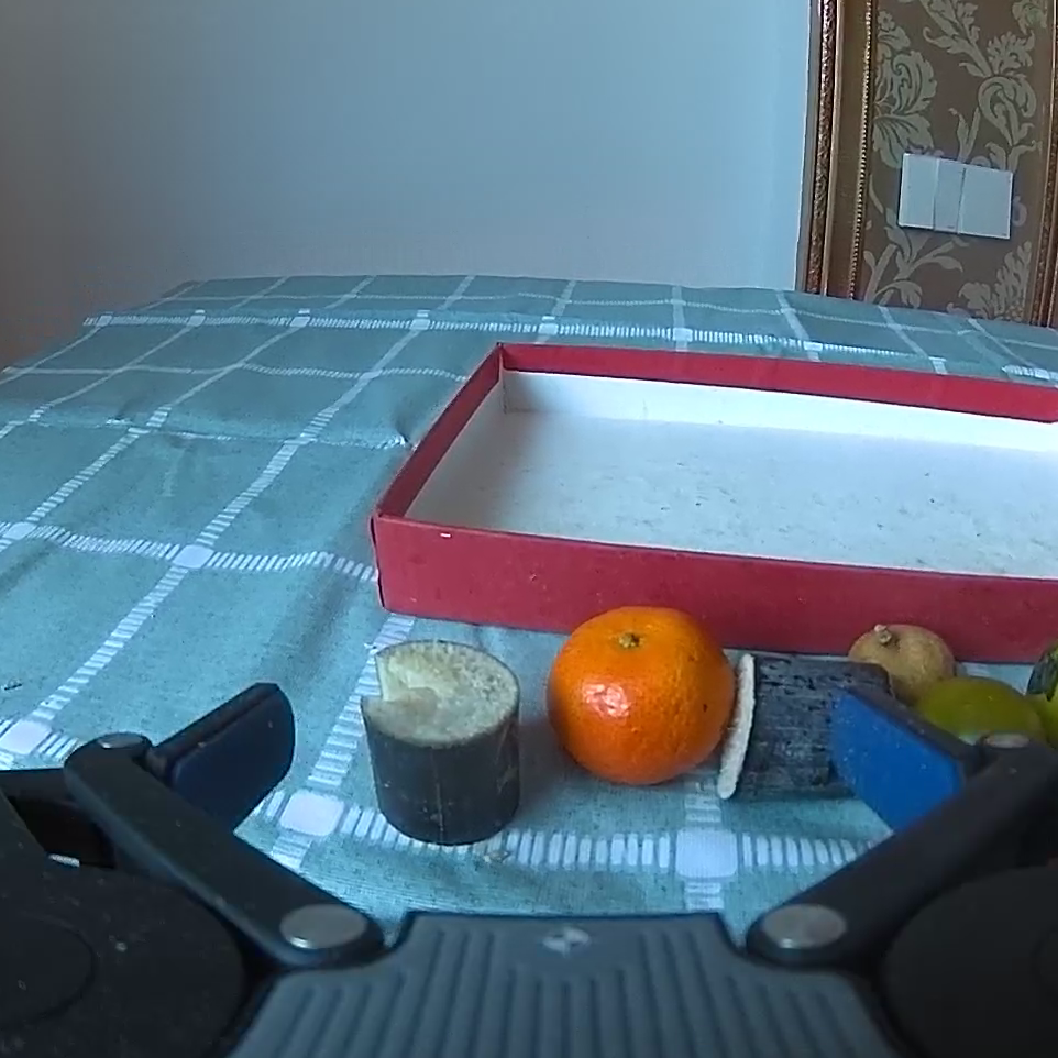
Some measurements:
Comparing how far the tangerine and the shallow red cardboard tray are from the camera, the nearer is the tangerine.
